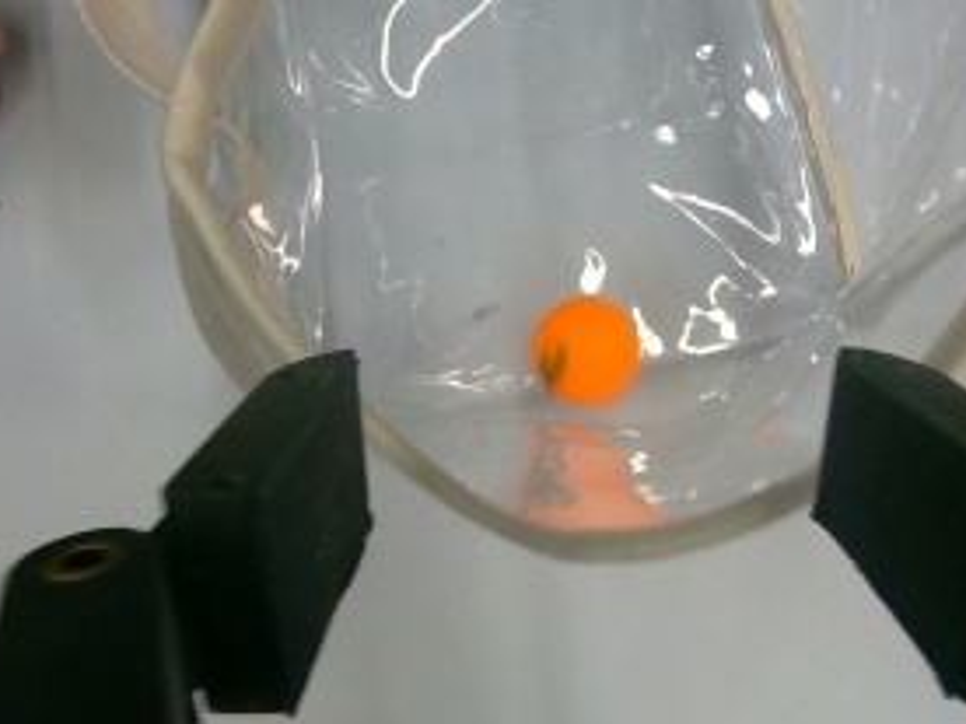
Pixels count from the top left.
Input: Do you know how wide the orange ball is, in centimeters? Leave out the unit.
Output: 4.3
